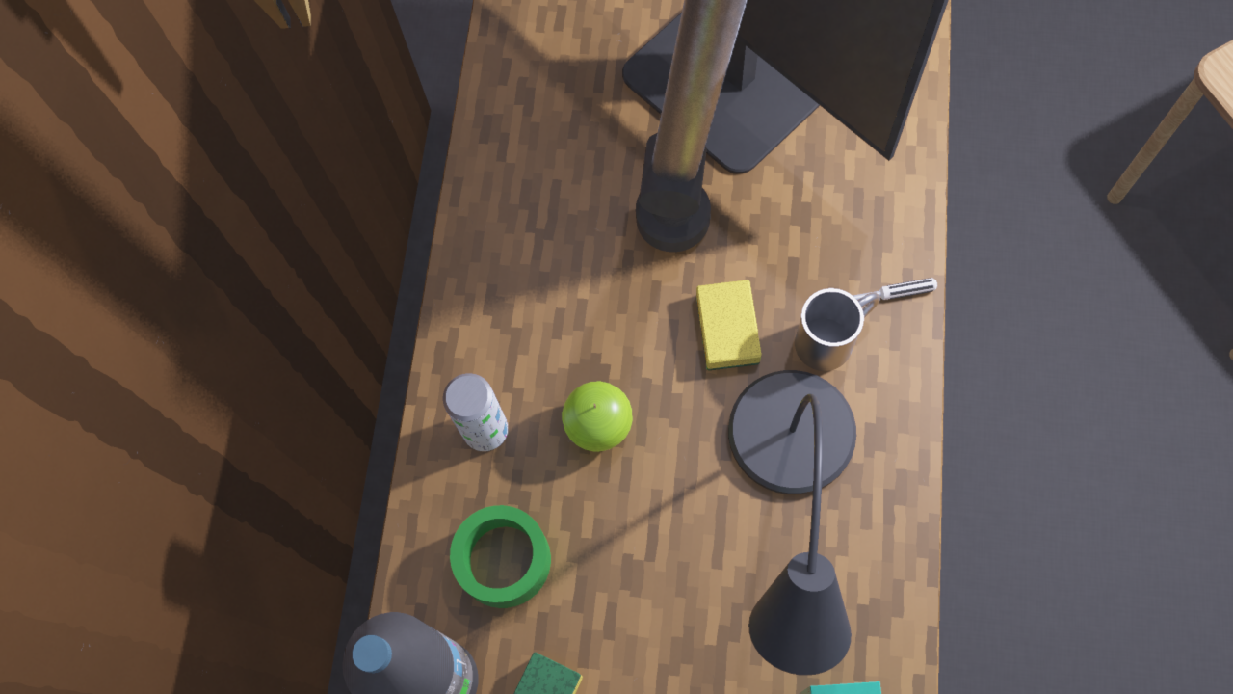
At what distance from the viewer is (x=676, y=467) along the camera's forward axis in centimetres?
138.2

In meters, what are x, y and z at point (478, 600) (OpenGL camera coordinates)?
(-0.152, -0.280, -1.337)

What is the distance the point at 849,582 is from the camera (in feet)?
4.365

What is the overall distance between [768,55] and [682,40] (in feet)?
1.038

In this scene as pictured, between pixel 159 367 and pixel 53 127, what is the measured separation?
345 millimetres

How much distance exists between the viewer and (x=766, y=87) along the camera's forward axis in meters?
1.530

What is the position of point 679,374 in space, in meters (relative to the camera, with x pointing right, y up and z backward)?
(0.074, -0.032, -1.419)

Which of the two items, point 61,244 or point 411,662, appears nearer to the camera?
point 411,662

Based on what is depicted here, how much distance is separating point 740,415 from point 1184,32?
1708 mm

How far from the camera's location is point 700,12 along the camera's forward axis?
1.038 metres

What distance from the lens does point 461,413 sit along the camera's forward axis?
127.5 centimetres

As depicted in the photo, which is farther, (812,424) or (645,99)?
(645,99)

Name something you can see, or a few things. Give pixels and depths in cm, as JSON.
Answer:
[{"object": "monitor", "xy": [817, 55], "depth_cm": 130.5}, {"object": "sponge", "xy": [728, 325], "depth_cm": 140.5}]

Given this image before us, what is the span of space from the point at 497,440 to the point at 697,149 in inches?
15.64

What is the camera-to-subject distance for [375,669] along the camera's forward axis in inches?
40.08

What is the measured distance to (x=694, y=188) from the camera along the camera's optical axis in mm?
1345

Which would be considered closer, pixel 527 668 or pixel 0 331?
pixel 0 331

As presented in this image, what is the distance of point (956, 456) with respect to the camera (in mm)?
2245
